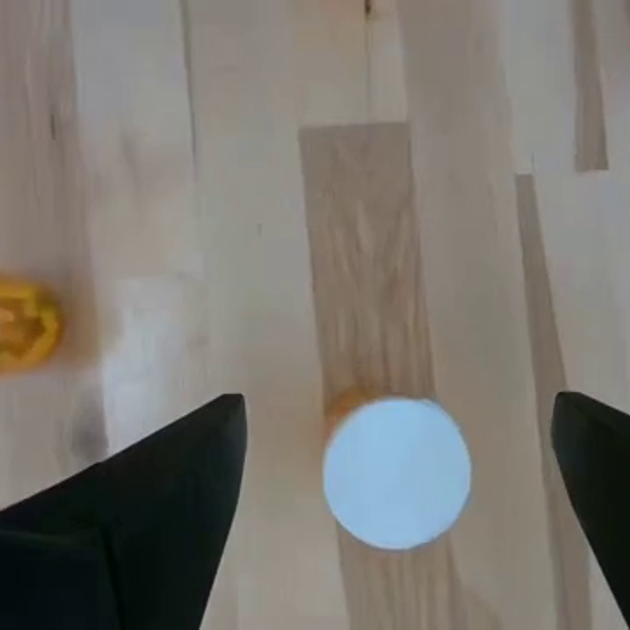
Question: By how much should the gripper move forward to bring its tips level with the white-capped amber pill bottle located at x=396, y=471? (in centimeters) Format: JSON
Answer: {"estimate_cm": 4.7}

